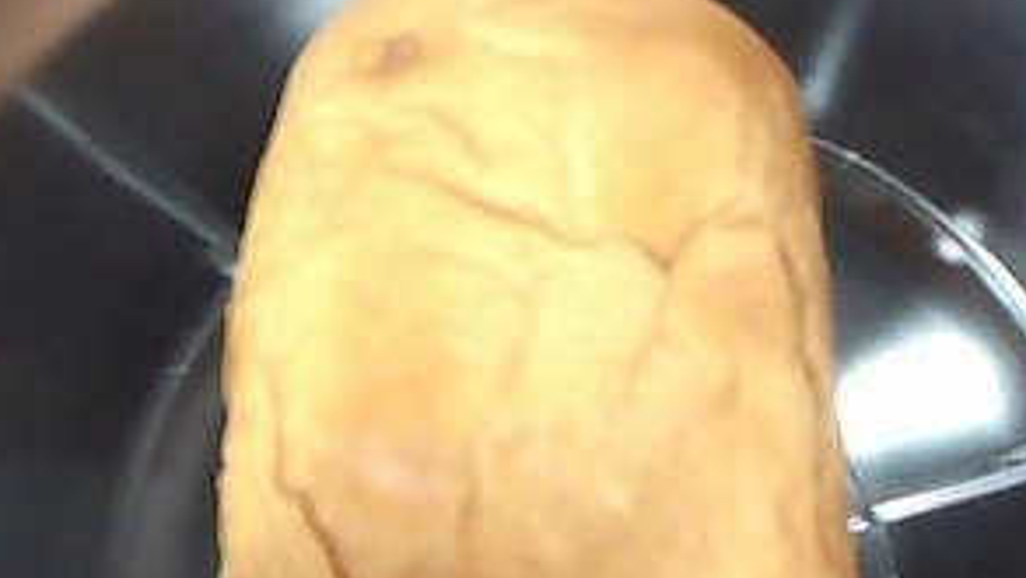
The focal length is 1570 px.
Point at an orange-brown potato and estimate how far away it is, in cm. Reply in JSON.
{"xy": [544, 537], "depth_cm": 10.1}
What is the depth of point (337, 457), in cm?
10.3
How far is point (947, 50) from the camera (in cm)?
14.4
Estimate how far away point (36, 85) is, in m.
0.14
